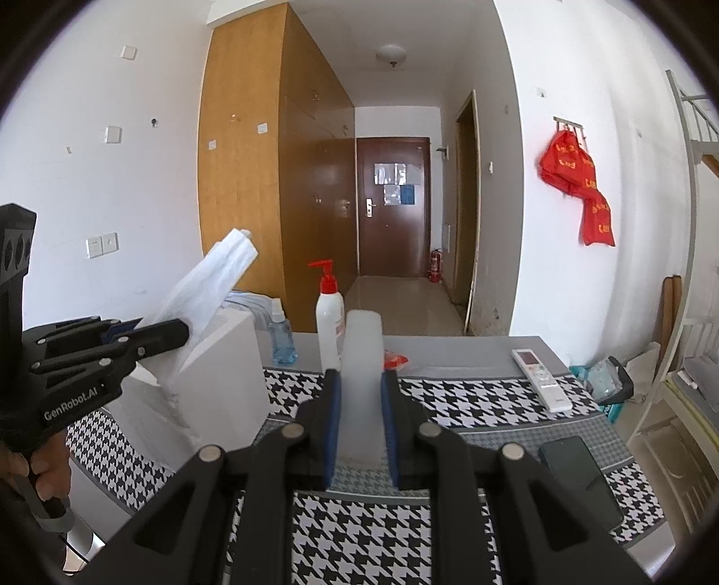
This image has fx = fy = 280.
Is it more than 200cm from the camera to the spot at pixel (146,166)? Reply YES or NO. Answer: NO
